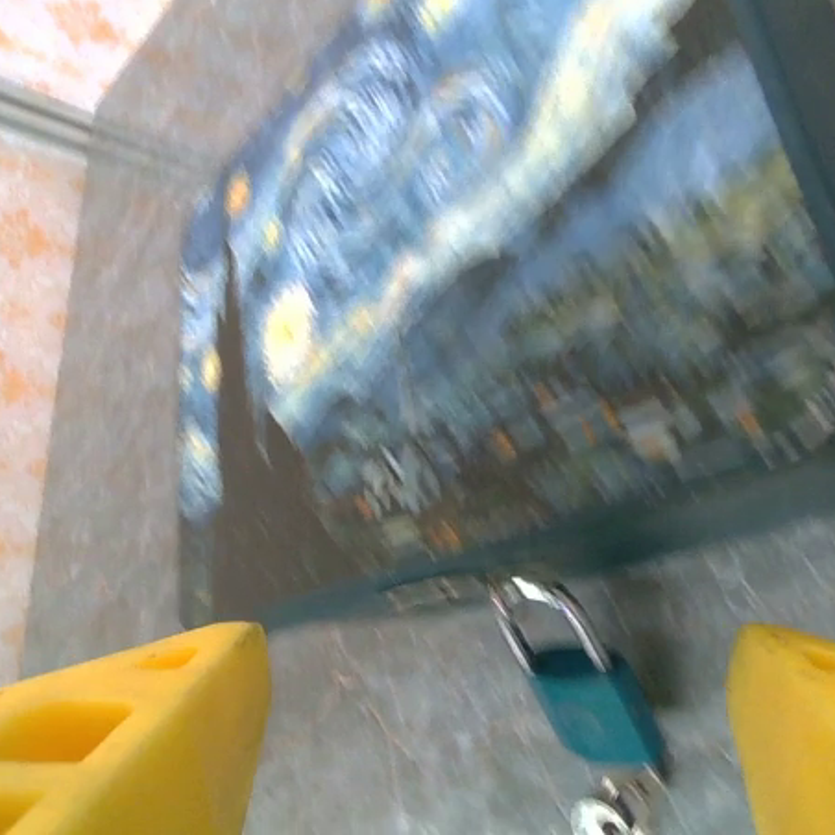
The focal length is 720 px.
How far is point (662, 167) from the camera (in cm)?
9.8
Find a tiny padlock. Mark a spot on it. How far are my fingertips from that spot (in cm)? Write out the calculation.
Where the fingertips would meet: pixel (500, 657), depth: about 9.3 cm
Tiny padlock: pixel (590, 695), depth: about 14.7 cm
Forward = object depth - fingertip depth = 14.7 - 9.3 = 5.4 cm
Right of the fingertips: about 1.9 cm
Down from the fingertips: about 2.8 cm
Total distance = sqrt(forward^2 + right^2 + down^2) = sqrt(5.4^2 + 1.9^2 + 2.8^2) = 6.4 cm
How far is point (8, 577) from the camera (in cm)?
61.5
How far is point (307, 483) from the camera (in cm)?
14.5
